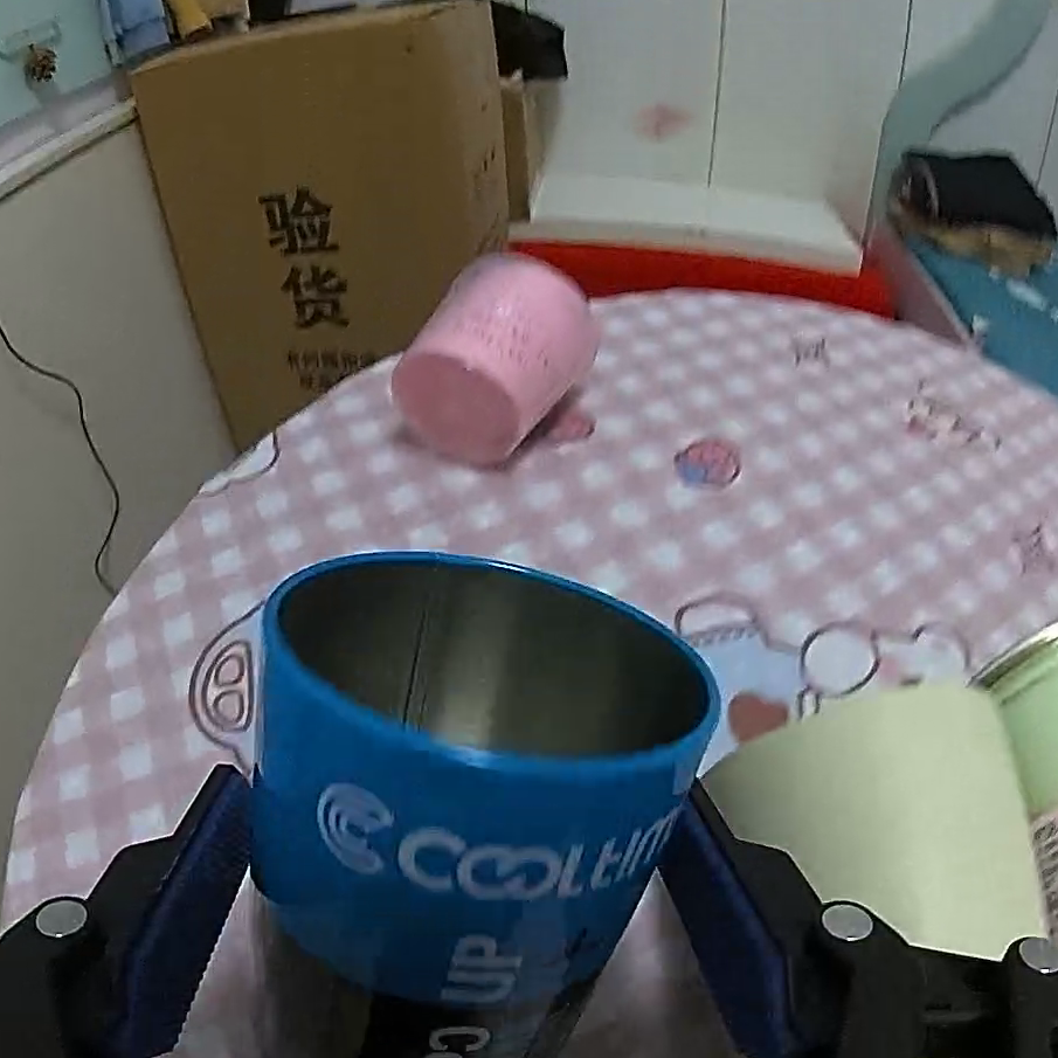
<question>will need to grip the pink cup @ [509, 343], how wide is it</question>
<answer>around 2.3 inches</answer>
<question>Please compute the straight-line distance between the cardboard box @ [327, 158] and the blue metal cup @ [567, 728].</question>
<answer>around 35.1 inches</answer>
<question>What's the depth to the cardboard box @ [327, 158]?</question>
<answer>around 30.8 inches</answer>
